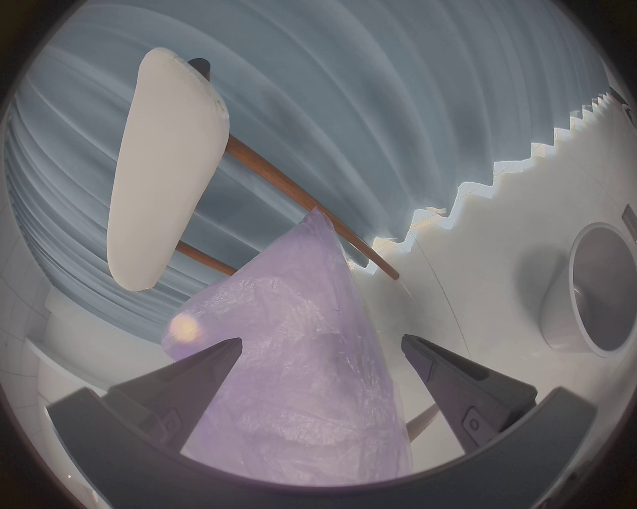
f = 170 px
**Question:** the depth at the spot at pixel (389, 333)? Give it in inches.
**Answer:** 19.6 inches

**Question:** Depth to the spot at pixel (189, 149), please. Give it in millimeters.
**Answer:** 150 millimeters

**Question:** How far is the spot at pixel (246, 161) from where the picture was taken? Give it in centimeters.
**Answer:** 24.4 centimeters

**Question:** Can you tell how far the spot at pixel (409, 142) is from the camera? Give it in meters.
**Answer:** 0.351 meters

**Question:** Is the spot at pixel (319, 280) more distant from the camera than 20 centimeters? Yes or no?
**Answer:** no

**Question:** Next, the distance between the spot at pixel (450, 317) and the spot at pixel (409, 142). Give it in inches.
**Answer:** 19.1 inches

